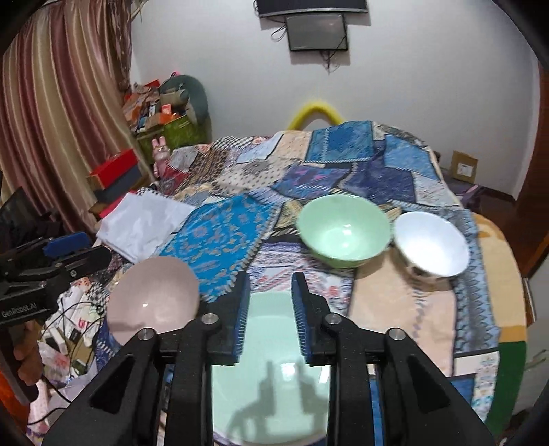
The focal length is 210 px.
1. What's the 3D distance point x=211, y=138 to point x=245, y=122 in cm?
They're about 38.6 cm apart.
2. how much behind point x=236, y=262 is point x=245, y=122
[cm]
I'd say 123.6 cm.
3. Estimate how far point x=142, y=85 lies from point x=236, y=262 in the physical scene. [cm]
The distance is about 220.0 cm.
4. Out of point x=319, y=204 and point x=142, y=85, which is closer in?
Going with point x=319, y=204.
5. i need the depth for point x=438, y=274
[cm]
About 21.0 cm from the camera.
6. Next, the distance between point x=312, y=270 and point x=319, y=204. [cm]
Around 11.9 cm, point to point.
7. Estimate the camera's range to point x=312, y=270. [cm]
Its depth is about 29.8 cm.
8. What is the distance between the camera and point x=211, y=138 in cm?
177.9 cm from the camera.
